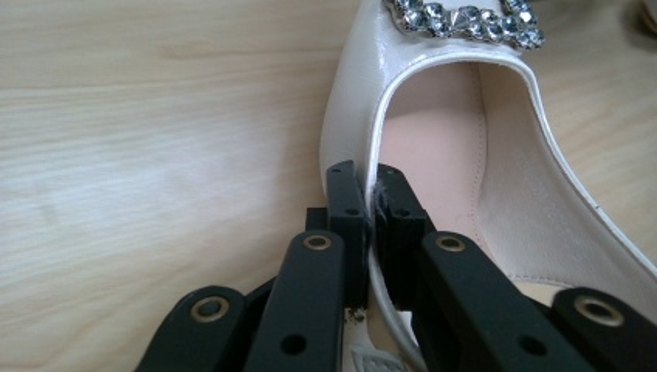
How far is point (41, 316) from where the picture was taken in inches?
4.60

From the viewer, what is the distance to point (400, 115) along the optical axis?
0.179m

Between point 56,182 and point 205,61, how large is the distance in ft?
0.257

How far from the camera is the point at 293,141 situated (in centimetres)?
16.4

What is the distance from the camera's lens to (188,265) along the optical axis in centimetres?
13.6

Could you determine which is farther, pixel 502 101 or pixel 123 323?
pixel 502 101

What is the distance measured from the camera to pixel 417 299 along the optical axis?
79 millimetres

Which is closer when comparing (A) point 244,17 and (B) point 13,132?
(B) point 13,132

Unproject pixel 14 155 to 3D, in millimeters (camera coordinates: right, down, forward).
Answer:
(-115, -11, 123)

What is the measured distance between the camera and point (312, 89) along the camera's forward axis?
0.567 feet

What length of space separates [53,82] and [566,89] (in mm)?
312

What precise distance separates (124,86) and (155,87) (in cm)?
1.2

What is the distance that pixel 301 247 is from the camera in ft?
0.239

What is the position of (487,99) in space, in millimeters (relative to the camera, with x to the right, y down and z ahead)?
(84, -46, 178)

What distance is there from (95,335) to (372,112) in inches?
5.00

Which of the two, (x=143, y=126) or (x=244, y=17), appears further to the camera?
(x=244, y=17)

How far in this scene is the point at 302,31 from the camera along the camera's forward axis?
6.99 inches

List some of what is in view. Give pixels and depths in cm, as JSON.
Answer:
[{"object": "rhinestone buckle", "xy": [465, 19], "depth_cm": 12.5}]
